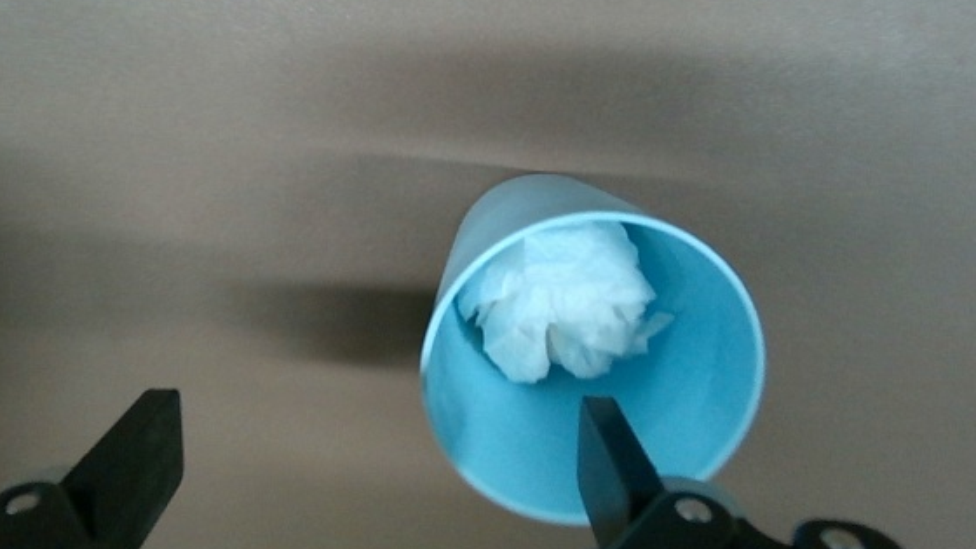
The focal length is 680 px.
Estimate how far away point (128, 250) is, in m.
0.23
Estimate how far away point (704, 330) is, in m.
0.18
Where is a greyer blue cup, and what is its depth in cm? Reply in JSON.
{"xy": [687, 396], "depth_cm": 17.5}
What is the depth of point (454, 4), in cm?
21.0
